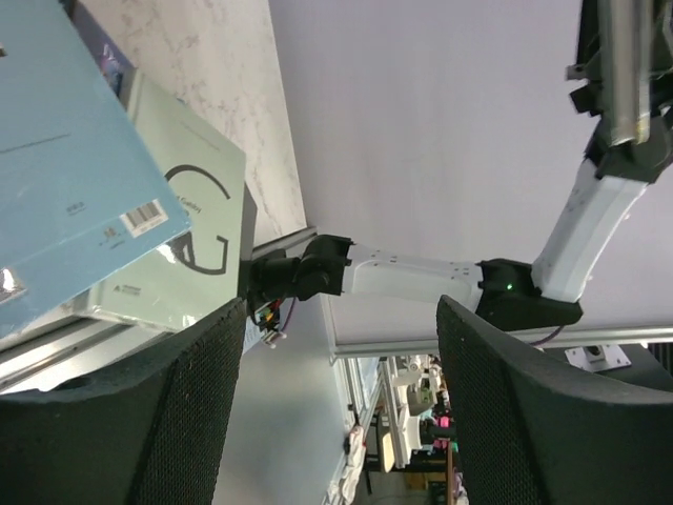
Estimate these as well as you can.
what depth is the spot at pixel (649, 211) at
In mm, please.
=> around 756 millimetres
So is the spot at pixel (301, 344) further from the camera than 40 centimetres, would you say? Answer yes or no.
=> yes
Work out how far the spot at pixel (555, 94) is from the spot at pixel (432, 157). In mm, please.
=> around 248 millimetres
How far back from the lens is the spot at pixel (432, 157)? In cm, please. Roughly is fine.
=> around 84 centimetres
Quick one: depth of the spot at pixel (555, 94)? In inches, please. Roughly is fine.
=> around 30 inches
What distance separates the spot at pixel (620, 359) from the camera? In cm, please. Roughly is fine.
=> around 90 centimetres
